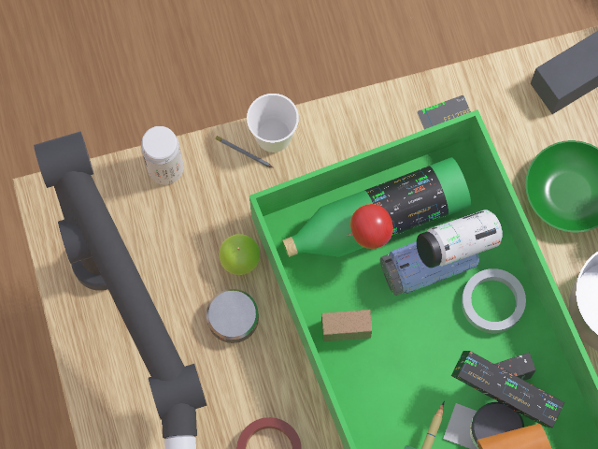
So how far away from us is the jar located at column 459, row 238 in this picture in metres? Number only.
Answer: 2.7
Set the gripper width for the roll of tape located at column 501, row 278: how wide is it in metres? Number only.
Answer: 0.1
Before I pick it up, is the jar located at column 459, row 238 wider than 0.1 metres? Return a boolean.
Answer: False
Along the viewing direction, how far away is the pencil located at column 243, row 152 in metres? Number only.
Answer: 2.9
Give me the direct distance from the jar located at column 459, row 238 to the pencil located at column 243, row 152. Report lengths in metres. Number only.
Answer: 0.4
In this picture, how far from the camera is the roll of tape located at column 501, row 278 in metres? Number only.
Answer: 2.8
